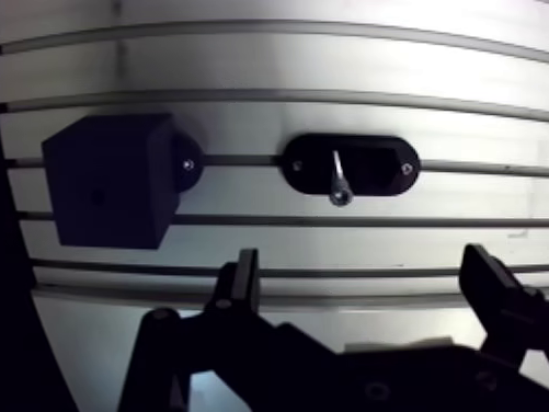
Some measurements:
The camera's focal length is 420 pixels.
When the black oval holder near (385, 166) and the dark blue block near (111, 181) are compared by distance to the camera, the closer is the dark blue block.
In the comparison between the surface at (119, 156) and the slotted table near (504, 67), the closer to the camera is the surface at (119, 156).
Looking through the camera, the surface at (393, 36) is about 0.280 metres away.
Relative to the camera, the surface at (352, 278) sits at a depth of 0.358 metres.
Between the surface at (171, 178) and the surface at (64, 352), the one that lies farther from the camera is the surface at (64, 352).
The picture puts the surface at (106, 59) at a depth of 0.283 metres.
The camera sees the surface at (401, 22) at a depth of 0.269 metres.
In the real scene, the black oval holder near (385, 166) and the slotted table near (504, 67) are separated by 0.127 metres, point to point.
